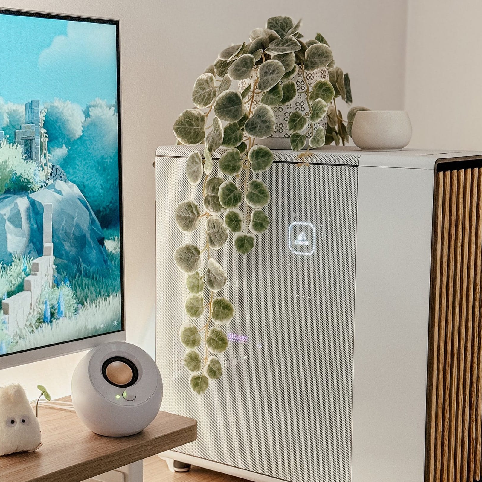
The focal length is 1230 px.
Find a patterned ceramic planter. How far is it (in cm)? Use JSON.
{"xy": [288, 107], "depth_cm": 151.7}
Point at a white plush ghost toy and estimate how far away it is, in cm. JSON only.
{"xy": [11, 423], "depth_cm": 130.8}
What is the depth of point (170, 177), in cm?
156.9
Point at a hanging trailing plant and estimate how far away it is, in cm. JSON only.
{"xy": [242, 155], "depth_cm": 149.0}
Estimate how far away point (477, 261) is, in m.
1.474
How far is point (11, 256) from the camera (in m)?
1.292
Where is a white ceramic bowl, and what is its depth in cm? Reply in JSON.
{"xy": [381, 129], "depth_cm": 150.4}
